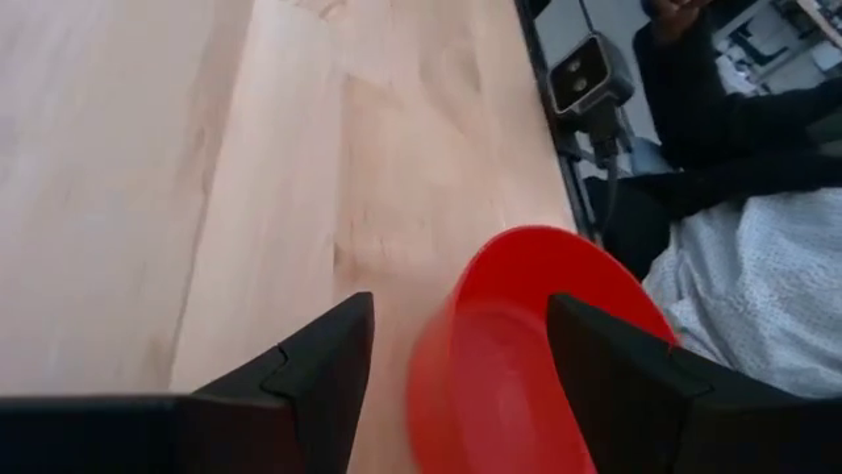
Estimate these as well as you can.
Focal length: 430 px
Input: For the gripper to line up with the red bowl near (x=490, y=415), what vertical move in the end effector's frame is needed in cm? Positive means up.
Output: -7.1
Input: How far do I need to slide sideways to line up with the red bowl near (x=490, y=415) in cm? Count right as positive.
Output: 1.6
Input: How much more must the gripper move forward for its fingers to be level with the red bowl near (x=490, y=415) in cm?
Output: 4.2
